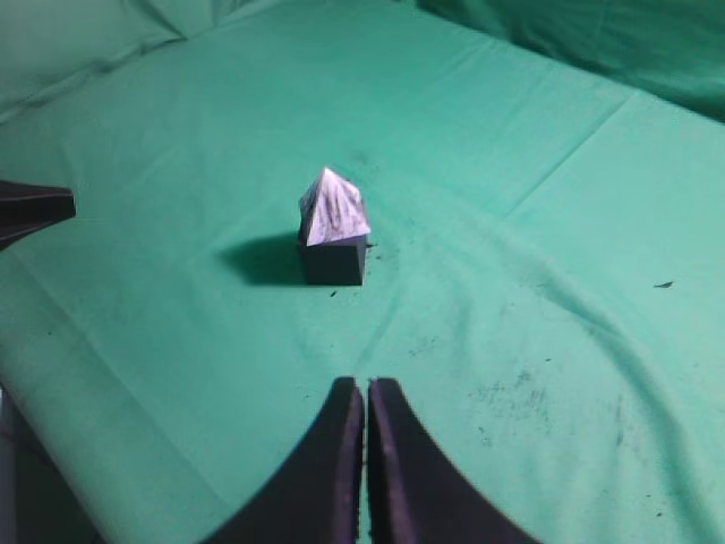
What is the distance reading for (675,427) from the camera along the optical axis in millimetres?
441

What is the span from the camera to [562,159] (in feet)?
2.166

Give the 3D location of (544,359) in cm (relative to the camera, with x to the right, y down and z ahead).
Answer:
(15.7, 9.5, 49.0)

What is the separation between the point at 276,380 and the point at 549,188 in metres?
0.367

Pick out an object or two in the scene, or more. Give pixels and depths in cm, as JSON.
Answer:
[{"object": "cube", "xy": [331, 261], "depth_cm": 52.0}, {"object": "pyramid", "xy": [331, 209], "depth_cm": 50.0}]

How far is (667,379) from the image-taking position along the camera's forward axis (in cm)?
46.9

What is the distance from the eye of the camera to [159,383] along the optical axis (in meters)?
0.501

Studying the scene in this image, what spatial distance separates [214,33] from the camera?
0.930 m

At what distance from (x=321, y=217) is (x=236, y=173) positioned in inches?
9.06

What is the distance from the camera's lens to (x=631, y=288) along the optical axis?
20.92 inches

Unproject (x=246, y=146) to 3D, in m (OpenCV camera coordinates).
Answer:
(-0.153, -0.135, 0.717)

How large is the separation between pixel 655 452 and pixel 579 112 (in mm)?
440

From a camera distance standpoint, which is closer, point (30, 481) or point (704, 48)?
point (30, 481)

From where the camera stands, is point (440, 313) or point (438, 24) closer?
point (440, 313)

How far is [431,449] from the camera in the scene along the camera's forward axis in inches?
3.43

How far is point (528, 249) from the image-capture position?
0.572m

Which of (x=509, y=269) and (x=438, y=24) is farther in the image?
(x=438, y=24)

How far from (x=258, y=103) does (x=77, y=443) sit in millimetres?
490
